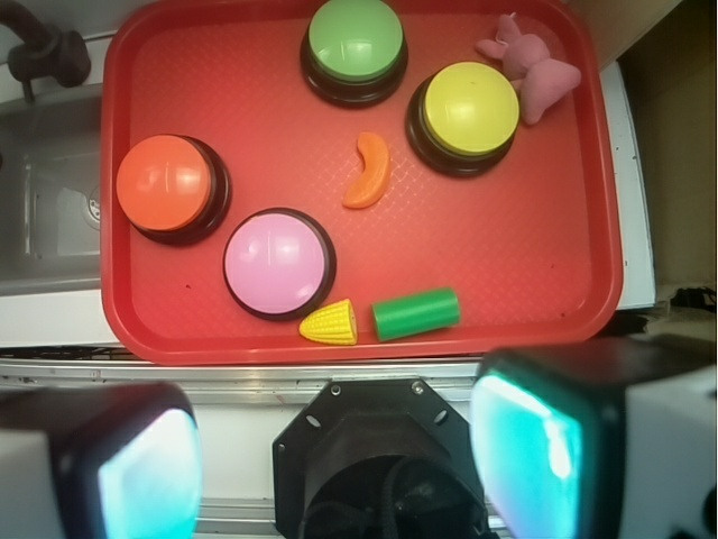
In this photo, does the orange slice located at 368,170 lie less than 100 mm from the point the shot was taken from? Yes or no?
No.
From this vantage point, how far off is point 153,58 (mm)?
298 mm.
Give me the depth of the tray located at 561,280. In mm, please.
297 mm.
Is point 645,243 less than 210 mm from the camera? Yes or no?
No.
